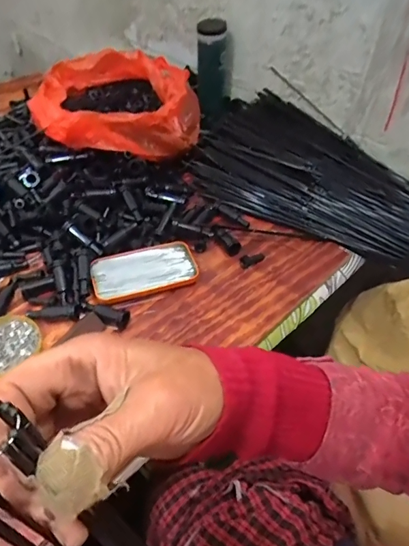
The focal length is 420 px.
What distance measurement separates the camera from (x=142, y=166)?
70.5 cm

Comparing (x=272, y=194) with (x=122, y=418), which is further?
(x=272, y=194)

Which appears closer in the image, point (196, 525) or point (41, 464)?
point (41, 464)

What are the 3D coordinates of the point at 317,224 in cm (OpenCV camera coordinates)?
(18.8, -8.0, 69.8)

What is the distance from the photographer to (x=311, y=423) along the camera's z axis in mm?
266

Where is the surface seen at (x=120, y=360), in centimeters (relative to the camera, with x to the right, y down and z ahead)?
(-4.0, 4.2, 20.0)

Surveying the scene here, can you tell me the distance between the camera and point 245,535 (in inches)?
20.93

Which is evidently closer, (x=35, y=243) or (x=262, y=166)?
(x=35, y=243)

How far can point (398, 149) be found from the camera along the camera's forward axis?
77.1 cm

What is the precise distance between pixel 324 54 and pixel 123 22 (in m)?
0.606

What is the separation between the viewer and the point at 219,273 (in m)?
0.616

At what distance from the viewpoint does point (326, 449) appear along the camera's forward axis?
0.911 feet

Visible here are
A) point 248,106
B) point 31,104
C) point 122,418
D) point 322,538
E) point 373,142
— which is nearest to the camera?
point 122,418

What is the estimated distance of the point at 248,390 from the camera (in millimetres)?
223

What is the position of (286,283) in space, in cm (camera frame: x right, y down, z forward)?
(12.0, 1.5, 61.4)

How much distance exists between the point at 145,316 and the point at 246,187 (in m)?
0.316

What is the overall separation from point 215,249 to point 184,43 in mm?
616

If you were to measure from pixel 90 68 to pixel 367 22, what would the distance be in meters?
0.491

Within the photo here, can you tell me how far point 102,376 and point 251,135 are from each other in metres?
0.720

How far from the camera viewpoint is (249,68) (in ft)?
2.915

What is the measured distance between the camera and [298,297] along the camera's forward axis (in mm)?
593

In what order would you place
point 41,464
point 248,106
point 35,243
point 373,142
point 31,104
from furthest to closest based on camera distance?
1. point 248,106
2. point 373,142
3. point 31,104
4. point 35,243
5. point 41,464

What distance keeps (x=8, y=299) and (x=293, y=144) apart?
562 millimetres
